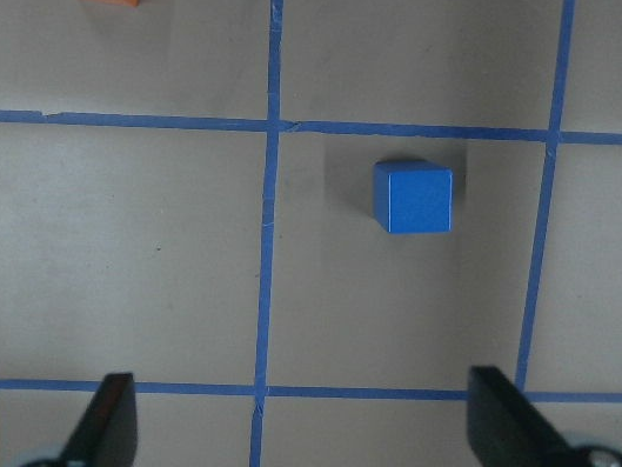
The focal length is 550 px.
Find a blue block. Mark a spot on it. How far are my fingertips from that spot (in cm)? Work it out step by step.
Where the fingertips would meet: pixel (297, 381), depth ≈ 16.0 cm
Blue block: pixel (410, 189), depth ≈ 41.2 cm
Ahead = object depth - fingertip depth = 41.2 - 16.0 = 25.2 cm
Right of the fingertips ≈ 10.4 cm
Down from the fingertips ≈ -5.4 cm
Total distance = √(ahead² + right² + down²) = √(25.2² + 10.4² + (-5.4)²) = 27.8 cm
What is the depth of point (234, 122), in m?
0.45
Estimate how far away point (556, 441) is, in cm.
11.1
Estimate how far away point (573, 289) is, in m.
0.48
